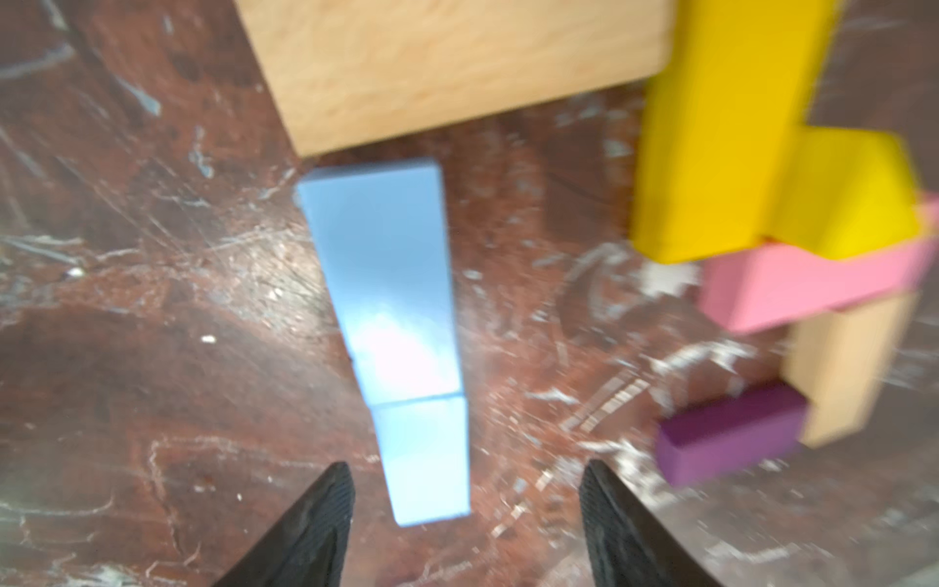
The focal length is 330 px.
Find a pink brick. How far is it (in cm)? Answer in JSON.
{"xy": [808, 284], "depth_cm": 10.0}
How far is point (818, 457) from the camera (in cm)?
18.7
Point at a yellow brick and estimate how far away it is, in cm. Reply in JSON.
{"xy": [712, 128], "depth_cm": 7.4}
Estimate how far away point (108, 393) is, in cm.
9.8
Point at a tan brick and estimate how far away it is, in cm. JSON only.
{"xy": [458, 67], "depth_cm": 6.1}
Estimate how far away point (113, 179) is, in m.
0.073
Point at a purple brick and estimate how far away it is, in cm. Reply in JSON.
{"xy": [732, 436], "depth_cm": 13.7}
